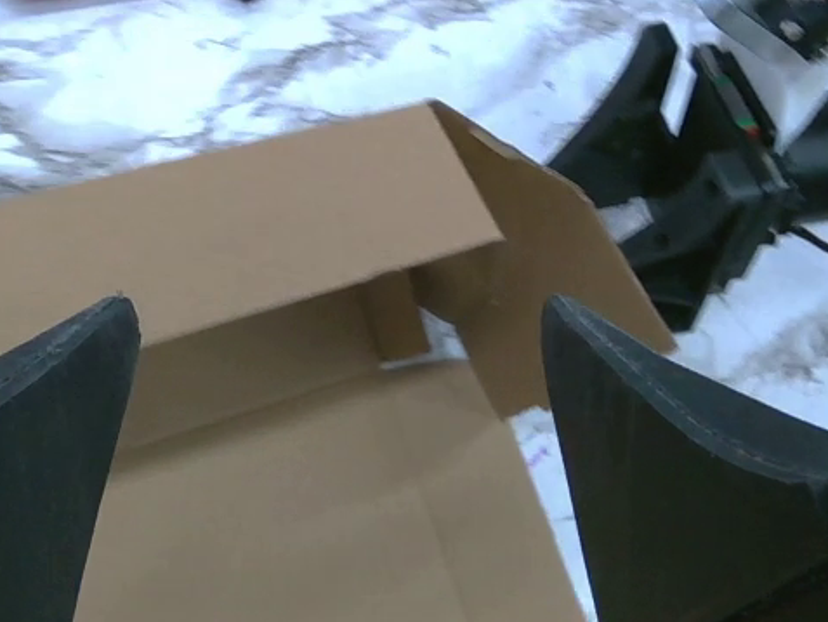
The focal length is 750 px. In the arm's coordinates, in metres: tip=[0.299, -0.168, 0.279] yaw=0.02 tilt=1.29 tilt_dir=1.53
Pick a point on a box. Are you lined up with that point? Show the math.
Box: at (322, 502)
Where the gripper would land if it went straight down: (244, 457)
Offset right in the image ≈ 0.042 m
Offset up in the image ≈ -0.022 m
Image right, in the arm's axes = (cos(yaw), sin(yaw)) = (cos(0.02), sin(0.02)) = (1.000, 0.020)
Image up, in the arm's axes = (-sin(yaw), cos(yaw)) = (-0.020, 1.000)
Move = offset right × image right + offset up × image up = 0.042 × (1.000, 0.020) + (-0.022) × (-0.020, 1.000) = (0.042, -0.021) m
Goal = tip + move = (0.299, -0.168) + (0.042, -0.021) = (0.341, -0.189) m
Length of the move = √(0.042² + (-0.021)²) = 0.047 m
Lined up (within 0.02 m)? 0.047 ≥ 0.02, so no
